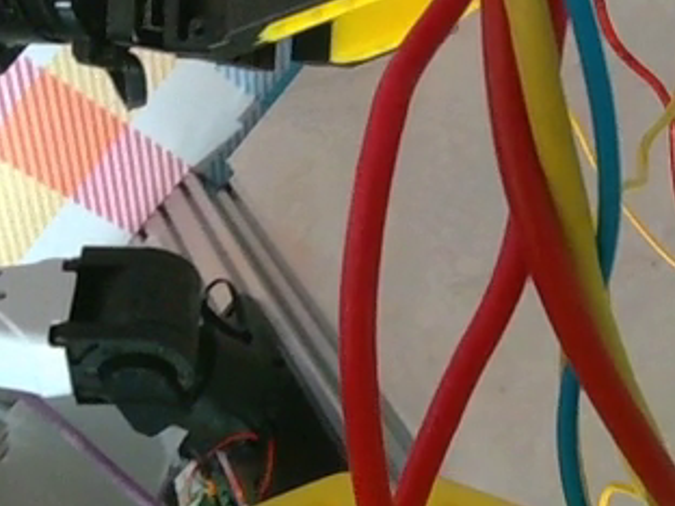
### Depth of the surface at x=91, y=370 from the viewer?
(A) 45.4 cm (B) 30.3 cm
(A) 45.4 cm

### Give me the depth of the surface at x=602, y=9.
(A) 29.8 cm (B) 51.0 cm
(B) 51.0 cm

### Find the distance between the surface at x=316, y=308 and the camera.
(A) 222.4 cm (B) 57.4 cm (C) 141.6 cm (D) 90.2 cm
(B) 57.4 cm

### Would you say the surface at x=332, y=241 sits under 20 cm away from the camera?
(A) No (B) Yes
(A) No

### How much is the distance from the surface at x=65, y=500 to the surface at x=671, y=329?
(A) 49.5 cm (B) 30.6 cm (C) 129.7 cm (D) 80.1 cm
(A) 49.5 cm

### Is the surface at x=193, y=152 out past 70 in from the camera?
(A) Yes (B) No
(B) No

